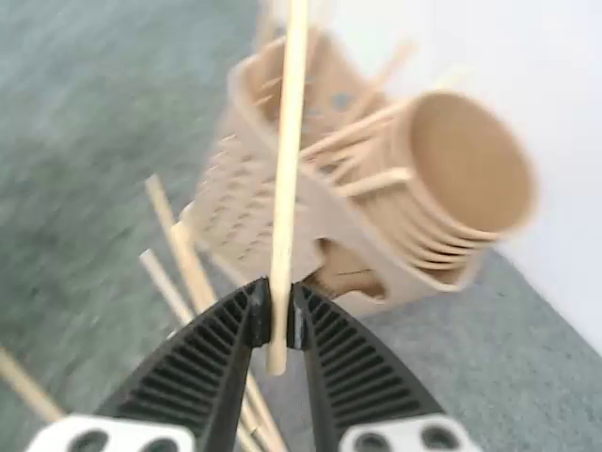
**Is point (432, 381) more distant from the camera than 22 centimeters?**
Yes

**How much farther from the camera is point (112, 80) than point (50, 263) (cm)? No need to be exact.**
~9 centimeters

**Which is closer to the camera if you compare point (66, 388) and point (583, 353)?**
Point (66, 388)

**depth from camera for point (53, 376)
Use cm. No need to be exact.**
~27 centimeters

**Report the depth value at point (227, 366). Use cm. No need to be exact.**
~10 centimeters

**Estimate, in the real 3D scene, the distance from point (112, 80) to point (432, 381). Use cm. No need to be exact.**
~39 centimeters

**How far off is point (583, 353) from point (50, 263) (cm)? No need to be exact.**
~51 centimeters

